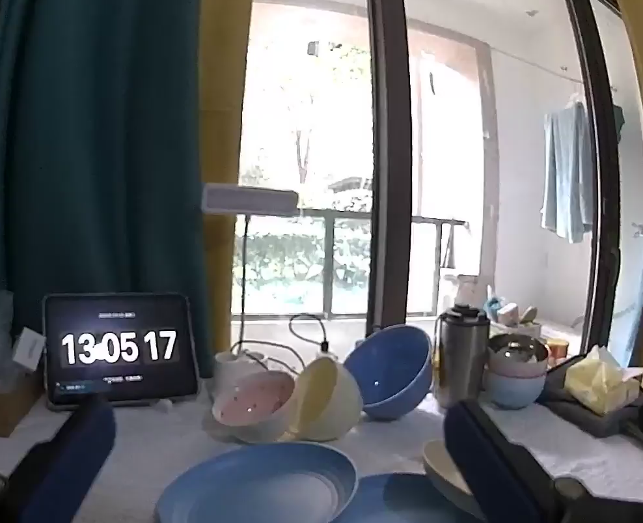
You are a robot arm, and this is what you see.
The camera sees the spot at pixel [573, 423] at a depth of 52.3 centimeters.
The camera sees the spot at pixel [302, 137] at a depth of 221.9 centimeters.
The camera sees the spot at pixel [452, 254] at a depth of 260.0 centimeters.
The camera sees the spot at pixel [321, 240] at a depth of 235.1 centimeters.
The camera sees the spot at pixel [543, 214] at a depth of 202.6 centimeters.
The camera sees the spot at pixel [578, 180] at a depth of 171.4 centimeters.
